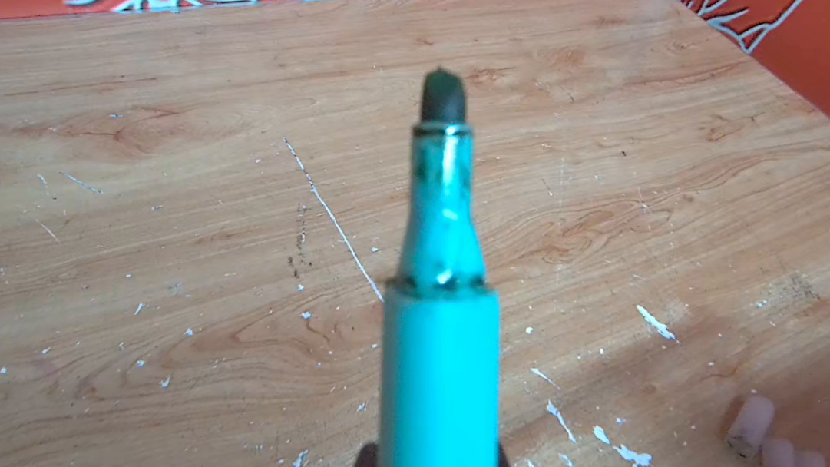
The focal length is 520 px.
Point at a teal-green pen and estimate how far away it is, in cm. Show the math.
Position in the image: (440, 339)
Edges: (383, 361), (498, 364)
Size in the image = sqrt((498 - 383)^2 + (364 - 361)^2) = 115 px
Physical size: about 1.4 cm
Distance = focal length * physical size / size in the image = 520 * 1.4 / 115 = 6.3 cm
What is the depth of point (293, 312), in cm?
31.0
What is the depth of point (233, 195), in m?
0.360
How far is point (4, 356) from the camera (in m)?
0.267
